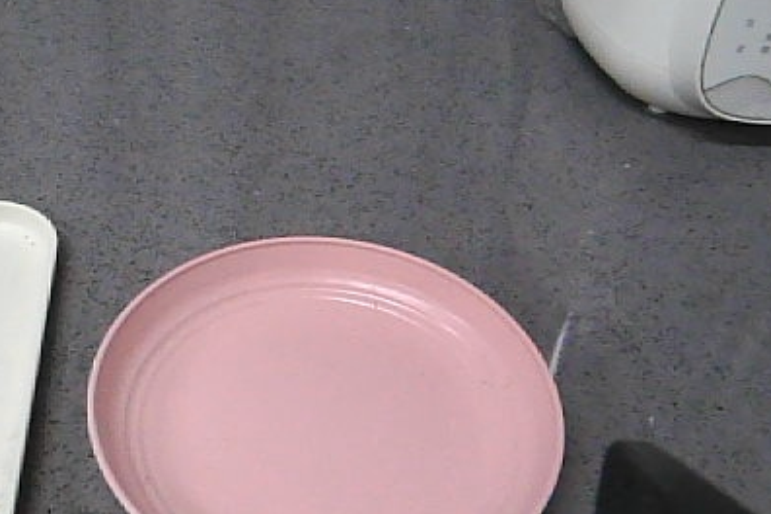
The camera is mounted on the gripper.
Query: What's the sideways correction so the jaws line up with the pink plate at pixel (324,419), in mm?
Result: Close to 13 millimeters to the right.
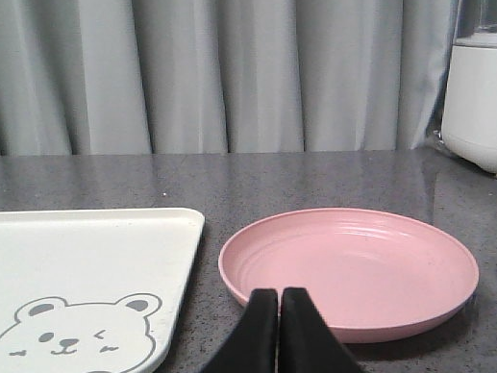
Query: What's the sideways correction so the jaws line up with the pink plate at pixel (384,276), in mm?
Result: Close to 86 millimeters to the right.
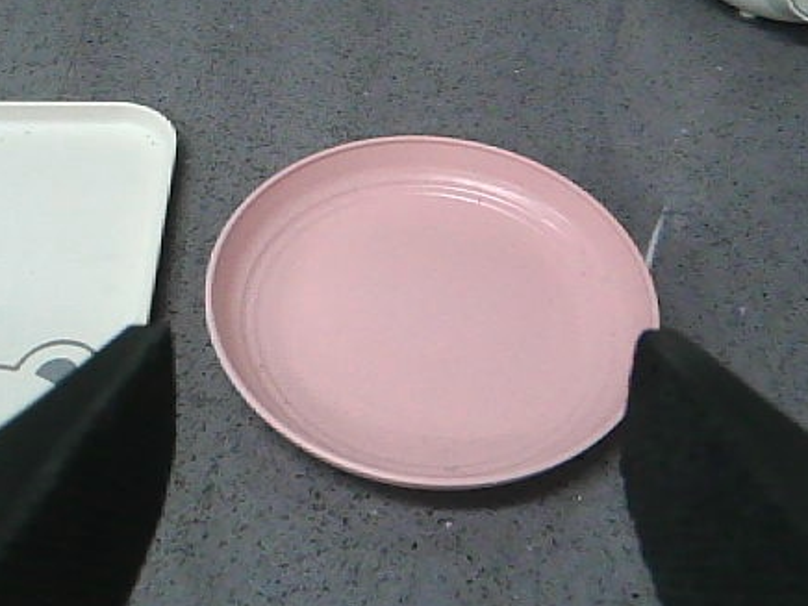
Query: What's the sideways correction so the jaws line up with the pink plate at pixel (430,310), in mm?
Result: Close to 13 millimeters to the right.
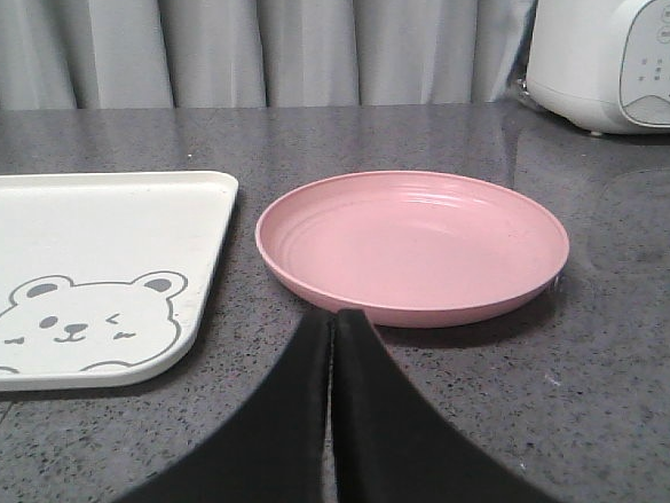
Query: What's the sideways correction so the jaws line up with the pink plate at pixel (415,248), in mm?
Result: Close to 58 millimeters to the right.
